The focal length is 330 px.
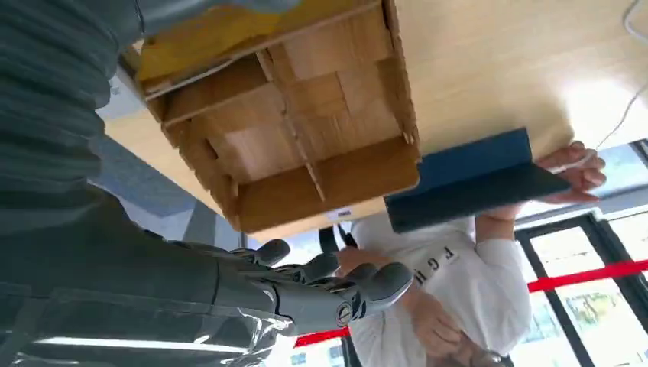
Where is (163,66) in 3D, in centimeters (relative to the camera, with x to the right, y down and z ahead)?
(-12.6, -9.4, 25.7)

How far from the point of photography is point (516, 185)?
46.1 centimetres

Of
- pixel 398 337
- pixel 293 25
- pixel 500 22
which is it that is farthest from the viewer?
pixel 398 337

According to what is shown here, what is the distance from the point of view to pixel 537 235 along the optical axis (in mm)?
3274

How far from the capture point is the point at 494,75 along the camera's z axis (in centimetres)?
40.1

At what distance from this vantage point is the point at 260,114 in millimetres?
295

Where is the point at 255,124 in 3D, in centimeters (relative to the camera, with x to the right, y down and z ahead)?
(-6.3, -5.7, 30.4)

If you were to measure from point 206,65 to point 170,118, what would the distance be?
58 mm

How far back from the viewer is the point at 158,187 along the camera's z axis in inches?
68.01

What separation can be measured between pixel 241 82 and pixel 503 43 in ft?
0.96

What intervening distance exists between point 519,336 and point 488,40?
64.2 cm

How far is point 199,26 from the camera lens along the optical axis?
0.889 feet

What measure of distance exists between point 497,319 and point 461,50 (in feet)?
1.99

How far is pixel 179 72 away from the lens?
0.822 feet

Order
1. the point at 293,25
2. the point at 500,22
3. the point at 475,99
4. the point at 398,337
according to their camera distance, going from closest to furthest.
the point at 293,25
the point at 500,22
the point at 475,99
the point at 398,337

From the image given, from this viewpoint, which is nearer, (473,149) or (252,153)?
(252,153)

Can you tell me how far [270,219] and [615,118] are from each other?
581mm

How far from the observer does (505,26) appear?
343mm

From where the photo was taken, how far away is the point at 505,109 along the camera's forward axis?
0.46 metres

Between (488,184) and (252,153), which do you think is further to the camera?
(488,184)

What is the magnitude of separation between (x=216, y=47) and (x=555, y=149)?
23.59 inches

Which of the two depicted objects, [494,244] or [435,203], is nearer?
[435,203]

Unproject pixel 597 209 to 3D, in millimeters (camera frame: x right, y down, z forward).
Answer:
(2363, 206, 2827)
